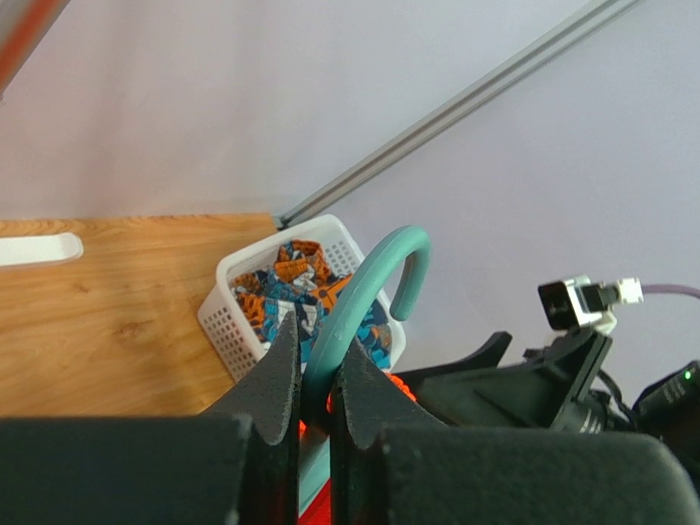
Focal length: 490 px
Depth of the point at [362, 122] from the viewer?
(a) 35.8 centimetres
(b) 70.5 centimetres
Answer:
(b) 70.5 centimetres
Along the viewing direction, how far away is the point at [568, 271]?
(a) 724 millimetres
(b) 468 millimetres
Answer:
(a) 724 millimetres
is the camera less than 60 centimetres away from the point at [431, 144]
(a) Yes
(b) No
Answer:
(b) No
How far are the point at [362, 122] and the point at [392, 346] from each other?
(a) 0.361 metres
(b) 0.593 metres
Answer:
(a) 0.361 metres
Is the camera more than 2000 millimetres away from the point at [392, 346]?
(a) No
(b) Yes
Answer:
(a) No
